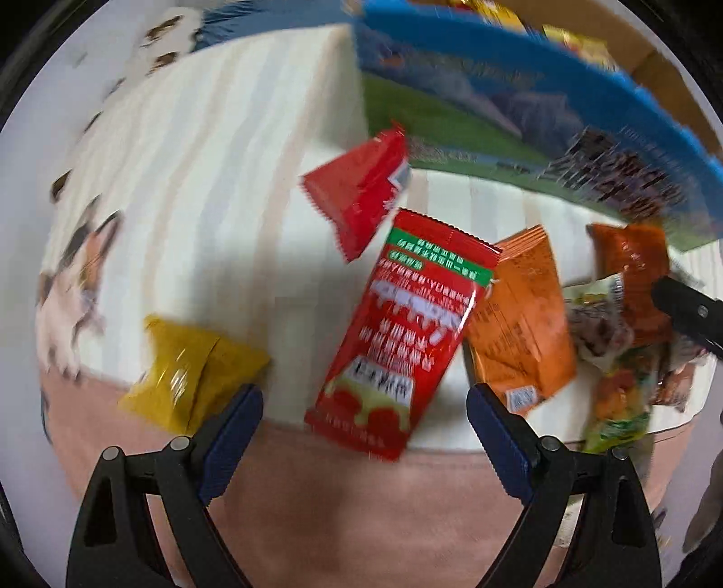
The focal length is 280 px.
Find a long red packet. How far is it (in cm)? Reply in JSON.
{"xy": [402, 335], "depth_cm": 11.7}
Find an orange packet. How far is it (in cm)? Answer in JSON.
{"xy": [524, 317], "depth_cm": 12.0}
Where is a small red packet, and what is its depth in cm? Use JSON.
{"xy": [362, 195], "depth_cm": 11.1}
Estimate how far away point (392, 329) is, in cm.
11.8
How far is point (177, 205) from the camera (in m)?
0.138
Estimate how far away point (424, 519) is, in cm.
13.3
